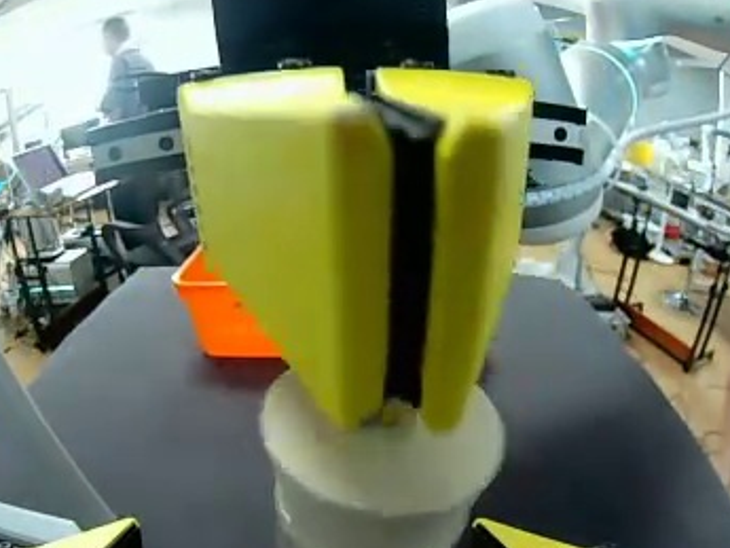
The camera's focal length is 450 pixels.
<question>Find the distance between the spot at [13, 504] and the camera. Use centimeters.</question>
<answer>Around 22.9 centimeters.</answer>
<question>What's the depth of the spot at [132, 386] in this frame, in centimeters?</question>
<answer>38.3 centimeters.</answer>
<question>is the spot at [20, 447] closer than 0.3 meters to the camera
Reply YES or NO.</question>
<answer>YES</answer>
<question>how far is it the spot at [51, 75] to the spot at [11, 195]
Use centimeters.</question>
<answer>Looks like 345.3 centimeters.</answer>
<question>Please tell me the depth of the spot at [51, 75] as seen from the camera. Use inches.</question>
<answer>About 165.6 inches from the camera.</answer>
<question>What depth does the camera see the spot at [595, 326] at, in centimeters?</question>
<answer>Close to 54.6 centimeters.</answer>
